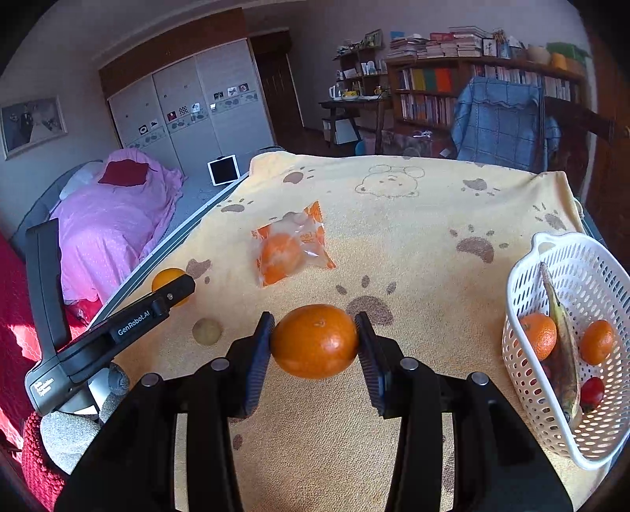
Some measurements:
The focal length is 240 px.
more remote of the point at 286,334 and the point at 122,241 ... the point at 122,241
the point at 314,134 distance from the point at 447,201 ... 445.5 centimetres
greater camera distance (the point at 314,134, the point at 412,205) ... the point at 314,134
